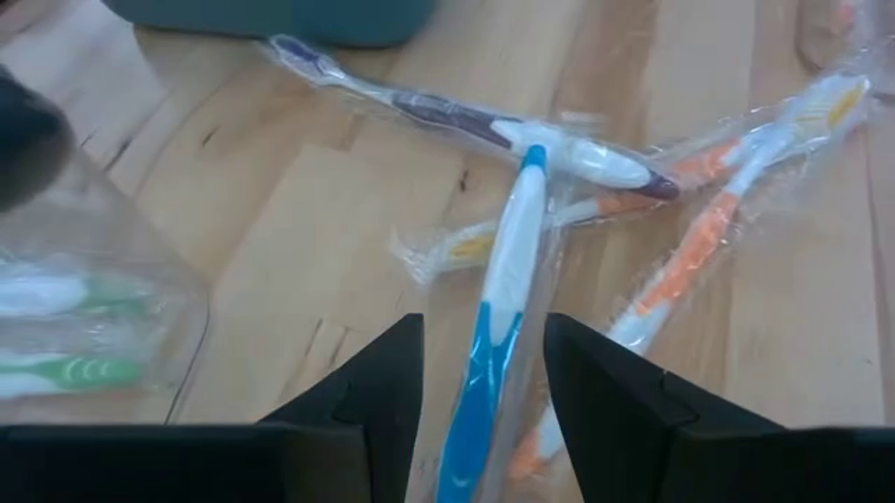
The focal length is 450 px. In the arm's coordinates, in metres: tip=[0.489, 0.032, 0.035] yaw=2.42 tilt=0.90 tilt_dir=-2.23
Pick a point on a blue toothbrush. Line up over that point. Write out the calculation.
Blue toothbrush: pixel (499, 302)
Going straight down, the gripper lands at: (493, 362)
Gap right in the image ≈ 0.002 m
Gap up in the image ≈ 0.017 m
Image right, in the arm's axes = (cos(yaw), sin(yaw)) = (cos(2.42), sin(2.42)) = (-0.751, 0.661)
Image up, in the arm's axes = (-sin(yaw), cos(yaw)) = (-0.661, -0.751)
Move = gap right × image right + gap up × image up = 0.002 × (-0.751, 0.661) + 0.017 × (-0.661, -0.751) = (-0.013, -0.011) m
Goal = tip + move = (0.489, 0.032) + (-0.013, -0.011) = (0.476, 0.021) m
Distance to move = √((-0.013)² + (-0.011)²) = 0.017 m
Lined up before the move (within 0.02 m)? 0.017 < 0.02, so yes
